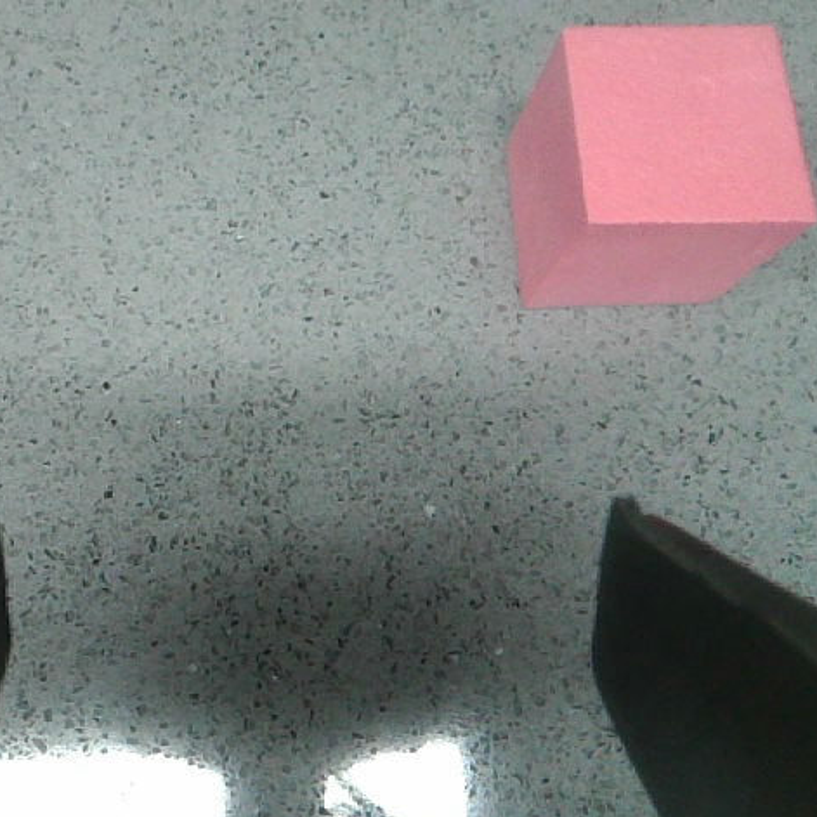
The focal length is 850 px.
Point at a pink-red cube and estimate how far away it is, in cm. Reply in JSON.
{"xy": [661, 172], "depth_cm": 21.9}
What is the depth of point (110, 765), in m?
0.23
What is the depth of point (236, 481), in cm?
25.0
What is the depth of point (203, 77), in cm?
28.9
